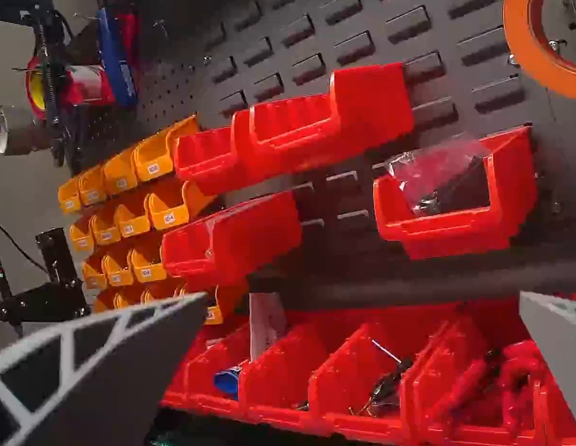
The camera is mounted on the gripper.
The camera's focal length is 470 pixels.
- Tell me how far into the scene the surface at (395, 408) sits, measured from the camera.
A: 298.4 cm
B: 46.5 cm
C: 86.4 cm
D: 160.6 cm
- B
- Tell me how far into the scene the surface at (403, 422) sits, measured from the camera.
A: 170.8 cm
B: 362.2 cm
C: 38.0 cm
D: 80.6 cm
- C
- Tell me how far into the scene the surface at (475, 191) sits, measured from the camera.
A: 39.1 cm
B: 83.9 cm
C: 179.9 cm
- A
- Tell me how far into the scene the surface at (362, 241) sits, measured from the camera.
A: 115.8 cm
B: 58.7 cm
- B
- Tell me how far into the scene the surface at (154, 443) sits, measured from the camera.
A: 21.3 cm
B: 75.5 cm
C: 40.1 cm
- B
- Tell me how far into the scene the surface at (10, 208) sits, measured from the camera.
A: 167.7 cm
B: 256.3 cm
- A
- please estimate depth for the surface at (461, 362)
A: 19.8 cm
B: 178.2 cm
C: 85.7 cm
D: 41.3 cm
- D
